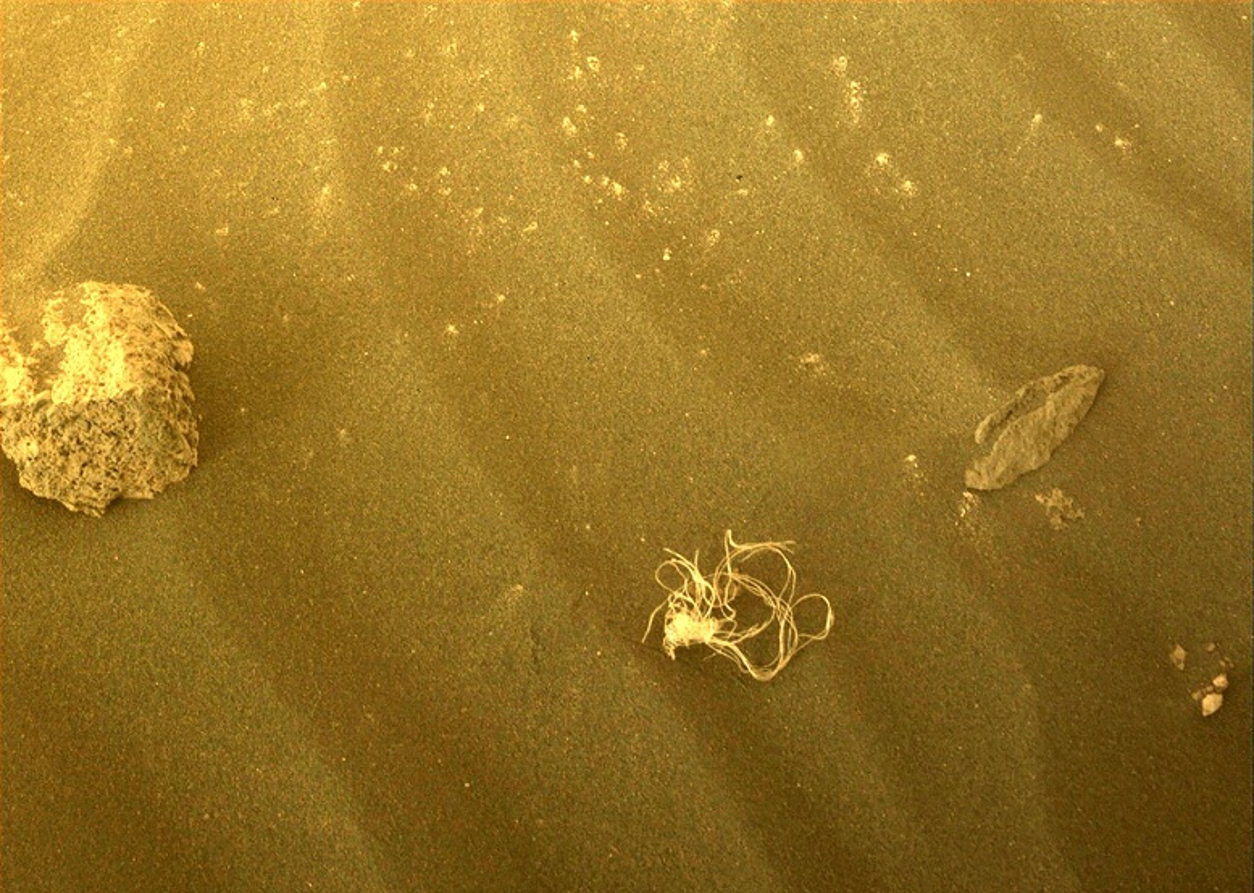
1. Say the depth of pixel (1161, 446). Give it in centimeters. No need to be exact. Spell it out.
One hundred sixty-two centimetres.
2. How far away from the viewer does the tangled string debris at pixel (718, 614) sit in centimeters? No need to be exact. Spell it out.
One hundred fifty-seven centimetres.
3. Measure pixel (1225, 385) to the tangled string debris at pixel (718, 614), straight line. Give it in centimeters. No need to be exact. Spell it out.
Forty-nine centimetres.
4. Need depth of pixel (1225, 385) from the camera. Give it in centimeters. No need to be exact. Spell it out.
One hundred sixty-three centimetres.
